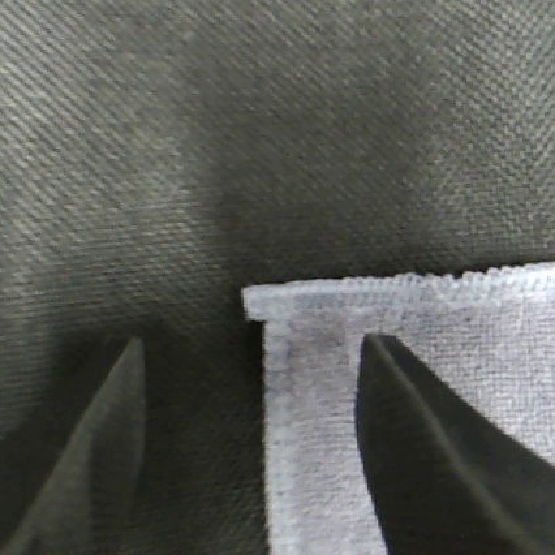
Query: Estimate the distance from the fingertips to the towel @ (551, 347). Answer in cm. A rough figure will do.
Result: 7
